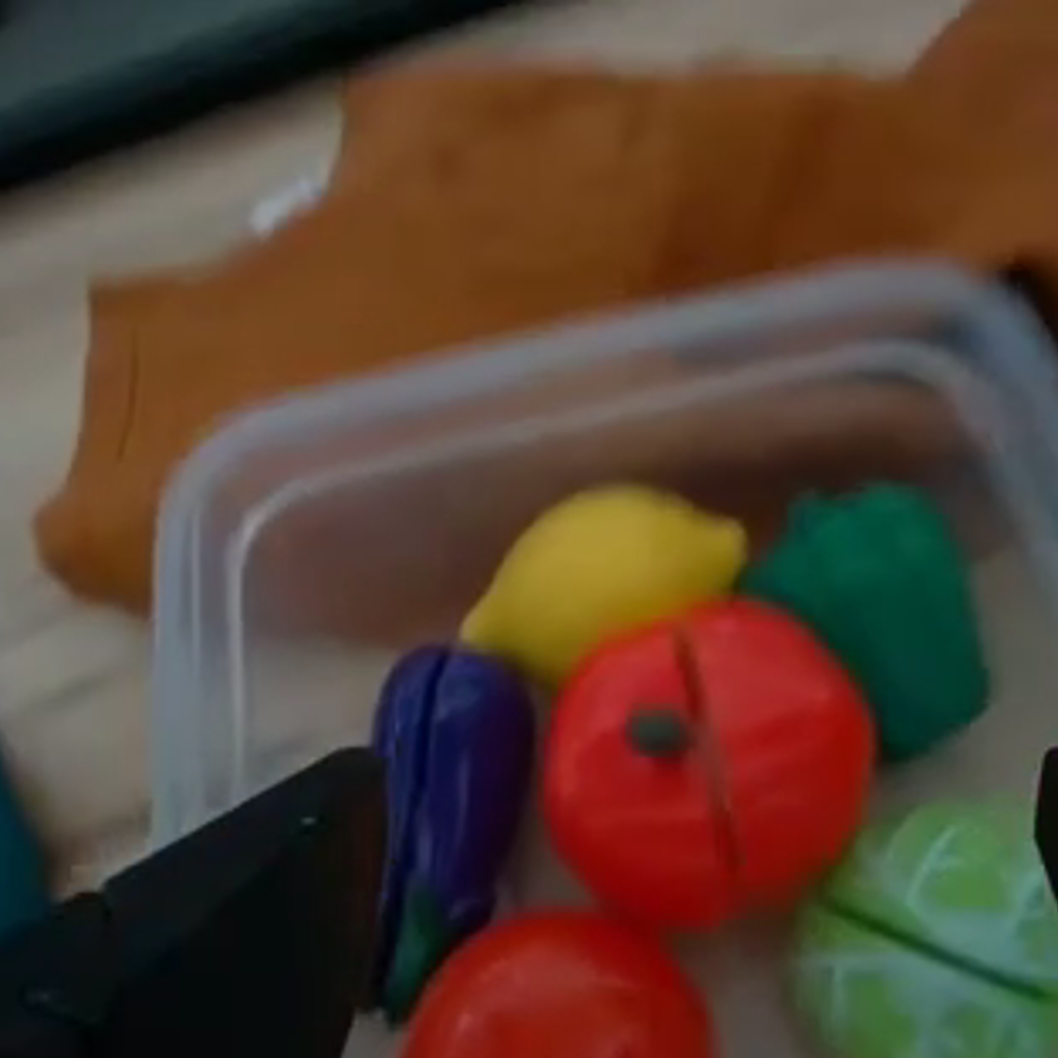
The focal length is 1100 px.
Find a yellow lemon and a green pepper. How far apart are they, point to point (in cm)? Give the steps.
Yellow lemon: at (623, 556), depth ≈ 22.1 cm
Green pepper: at (863, 562), depth ≈ 21.1 cm
Difference across the image ≈ 4.6 cm
Depth difference = 22.1 - 21.1 = 1.0 cm
Straight-line distance = sqrt(difference across the image^2 + depth difference^2) = sqrt(4.6^2 + 1.0^2) = 4.7 cm
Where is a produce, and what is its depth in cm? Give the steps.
Location: (714, 731)
Opposite edges: (546, 820), (866, 713)
Apparent size = sqrt((866 - 546)^2 + (820 - 713)^2) = 337 px
Actual size ≈ 5.8 cm
Distance = focal length * actual size / apparent size = 1100 * 5.8 / 337 = 18.9 cm
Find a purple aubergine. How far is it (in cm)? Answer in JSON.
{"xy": [458, 711], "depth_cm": 21.4}
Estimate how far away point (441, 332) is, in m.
0.29
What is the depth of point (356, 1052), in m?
0.22
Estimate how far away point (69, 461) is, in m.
0.31
